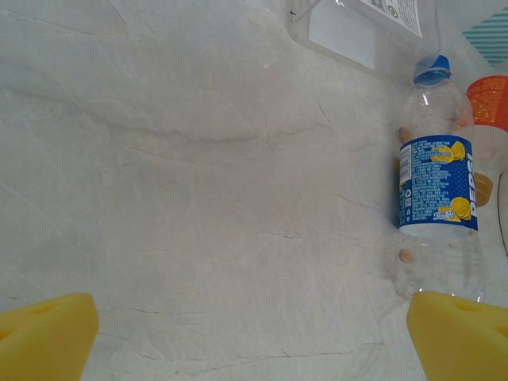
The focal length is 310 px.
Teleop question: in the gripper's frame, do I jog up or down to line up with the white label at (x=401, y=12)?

Up.

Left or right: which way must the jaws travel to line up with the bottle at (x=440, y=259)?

Right.

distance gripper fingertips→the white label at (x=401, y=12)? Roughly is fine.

282mm.

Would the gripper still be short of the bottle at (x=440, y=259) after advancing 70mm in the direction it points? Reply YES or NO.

YES.

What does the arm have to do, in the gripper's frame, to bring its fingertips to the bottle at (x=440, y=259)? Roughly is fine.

Right by 186mm, down by 120mm, forward by 173mm.

